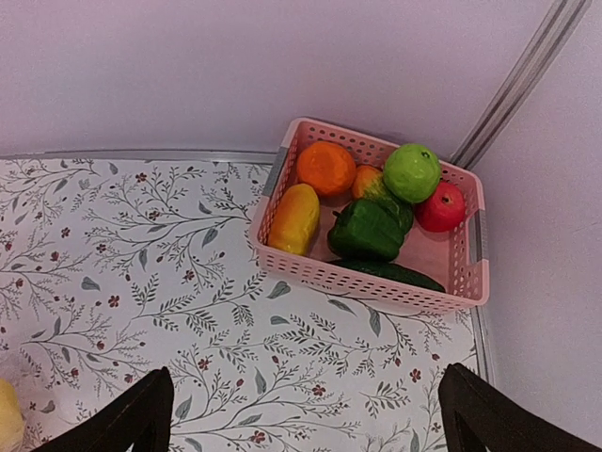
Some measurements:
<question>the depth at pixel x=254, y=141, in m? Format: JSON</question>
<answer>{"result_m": 0.496}</answer>
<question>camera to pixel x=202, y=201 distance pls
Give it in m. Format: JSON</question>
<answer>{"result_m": 0.443}</answer>
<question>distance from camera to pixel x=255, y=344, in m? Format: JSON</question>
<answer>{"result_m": 0.361}</answer>
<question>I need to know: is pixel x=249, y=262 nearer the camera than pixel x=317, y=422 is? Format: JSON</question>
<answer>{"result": false}</answer>
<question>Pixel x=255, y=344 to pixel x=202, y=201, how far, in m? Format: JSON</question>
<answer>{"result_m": 0.211}</answer>
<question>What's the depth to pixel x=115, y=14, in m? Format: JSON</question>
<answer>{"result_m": 0.281}</answer>
